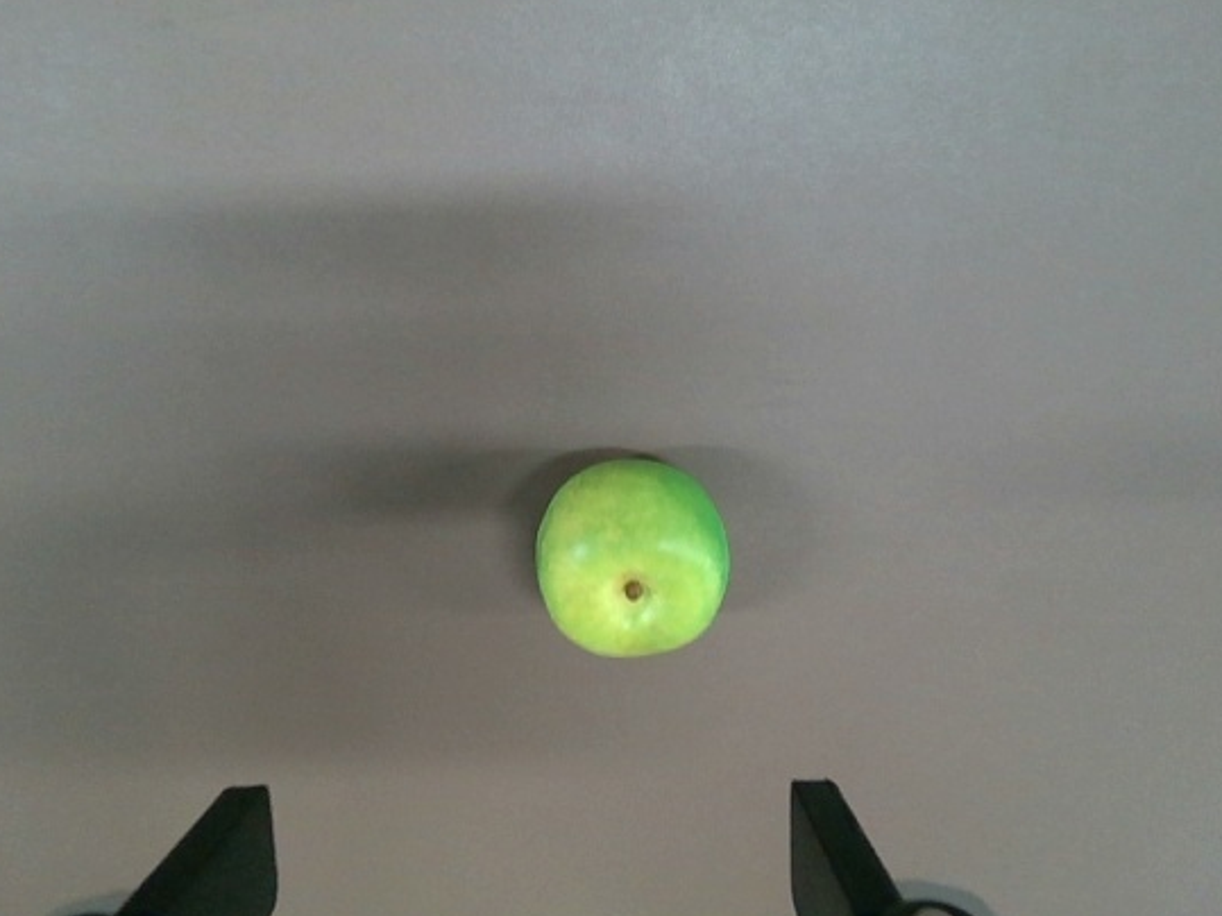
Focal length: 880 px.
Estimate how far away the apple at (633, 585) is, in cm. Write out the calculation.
Physical span ≈ 8.2 cm
Endpoints: (633, 459), (633, 656)
Span in pixels = 656 - 459 = 197 px
Depth = focal length × physical span / span in pixels = 880 × 8.2 / 197 = 36.6 cm
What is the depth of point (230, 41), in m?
0.34
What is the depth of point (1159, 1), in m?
0.32
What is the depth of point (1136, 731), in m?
0.44
